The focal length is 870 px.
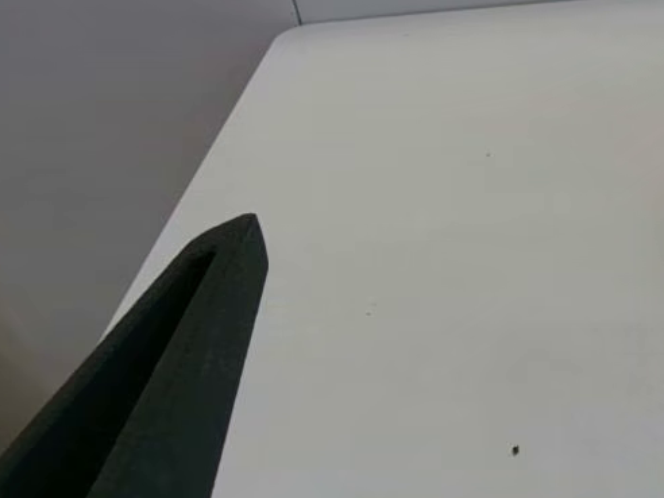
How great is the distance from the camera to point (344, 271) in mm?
480

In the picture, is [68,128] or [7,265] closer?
[68,128]

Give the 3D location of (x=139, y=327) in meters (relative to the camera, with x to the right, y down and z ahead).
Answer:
(-0.020, 0.009, 0.102)

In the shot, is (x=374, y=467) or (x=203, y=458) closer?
(x=203, y=458)

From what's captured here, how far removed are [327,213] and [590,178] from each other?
15.6 centimetres

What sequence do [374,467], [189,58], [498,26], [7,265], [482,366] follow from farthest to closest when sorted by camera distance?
[7,265], [189,58], [498,26], [482,366], [374,467]

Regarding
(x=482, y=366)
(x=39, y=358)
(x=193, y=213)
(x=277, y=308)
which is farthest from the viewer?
(x=39, y=358)

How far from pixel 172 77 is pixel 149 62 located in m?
0.021

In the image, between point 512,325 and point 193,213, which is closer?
point 512,325

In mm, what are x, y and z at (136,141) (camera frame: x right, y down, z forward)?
(-171, -98, 863)

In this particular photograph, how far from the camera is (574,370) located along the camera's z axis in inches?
15.12

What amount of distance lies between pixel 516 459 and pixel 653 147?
24.4cm

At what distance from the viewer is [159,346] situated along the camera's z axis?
102 mm

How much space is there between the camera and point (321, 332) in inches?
17.60

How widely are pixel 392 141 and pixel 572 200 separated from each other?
0.461 ft

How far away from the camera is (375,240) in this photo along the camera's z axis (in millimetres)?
496

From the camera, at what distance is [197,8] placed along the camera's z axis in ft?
2.524

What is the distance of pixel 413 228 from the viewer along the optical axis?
19.57 inches

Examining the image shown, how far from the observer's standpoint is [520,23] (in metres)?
0.676

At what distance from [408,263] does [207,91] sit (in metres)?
0.399

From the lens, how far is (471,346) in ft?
1.357

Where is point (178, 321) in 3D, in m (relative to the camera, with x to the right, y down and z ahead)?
(-0.017, 0.008, 0.105)
